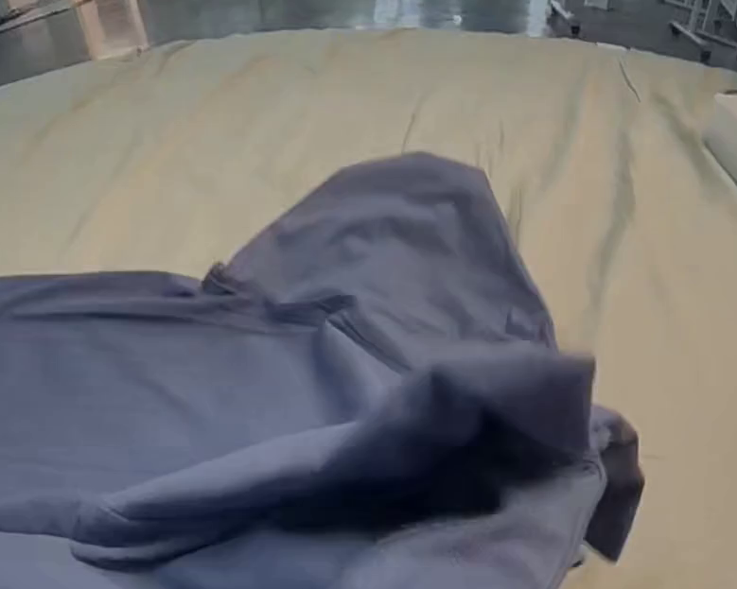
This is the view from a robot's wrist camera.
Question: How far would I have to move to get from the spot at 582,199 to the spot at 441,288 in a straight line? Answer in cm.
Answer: 18.5 centimetres

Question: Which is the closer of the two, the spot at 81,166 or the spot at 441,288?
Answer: The spot at 441,288

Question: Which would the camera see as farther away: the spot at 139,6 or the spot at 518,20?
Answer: The spot at 139,6

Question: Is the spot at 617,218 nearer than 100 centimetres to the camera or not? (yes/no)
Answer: Yes

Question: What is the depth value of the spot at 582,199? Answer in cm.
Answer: 43.8 centimetres

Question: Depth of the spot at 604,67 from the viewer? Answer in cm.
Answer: 70.9 centimetres

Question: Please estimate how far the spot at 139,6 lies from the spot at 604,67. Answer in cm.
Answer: 487.7 centimetres

